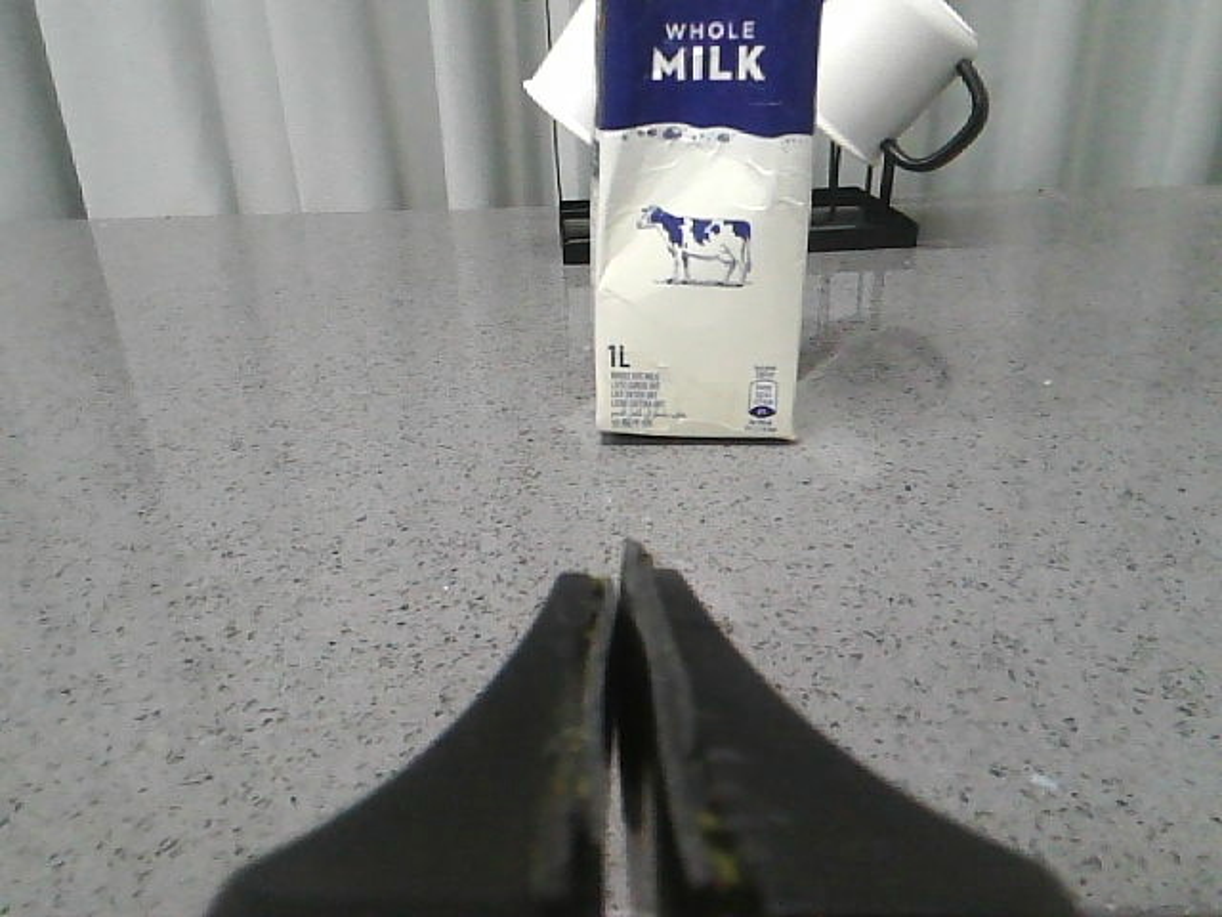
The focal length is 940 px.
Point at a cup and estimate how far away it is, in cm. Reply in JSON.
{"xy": [888, 52], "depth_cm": 51.4}
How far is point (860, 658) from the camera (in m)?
0.238
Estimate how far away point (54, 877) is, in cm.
18.6
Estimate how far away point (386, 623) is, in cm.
25.8
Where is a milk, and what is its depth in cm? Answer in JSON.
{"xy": [707, 81], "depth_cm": 29.7}
